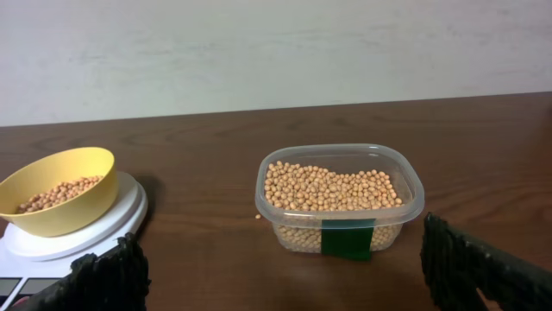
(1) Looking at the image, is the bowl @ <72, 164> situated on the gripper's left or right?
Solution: I'd say left.
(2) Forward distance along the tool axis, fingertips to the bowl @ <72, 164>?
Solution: About 24.4cm along the axis.
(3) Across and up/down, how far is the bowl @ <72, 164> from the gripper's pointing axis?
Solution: To center the bowl @ <72, 164> on the tool axis, the gripper moves 26.0cm to the left and 8.9cm down.
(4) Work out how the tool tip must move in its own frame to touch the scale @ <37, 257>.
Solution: The gripper should go 24.4cm to the left, 14.5cm down and 14.2cm forward.
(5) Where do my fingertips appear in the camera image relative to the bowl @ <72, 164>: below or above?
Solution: The fingertips appear below the bowl @ <72, 164> in the camera image.
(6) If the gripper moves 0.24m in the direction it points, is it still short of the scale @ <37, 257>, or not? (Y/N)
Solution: N
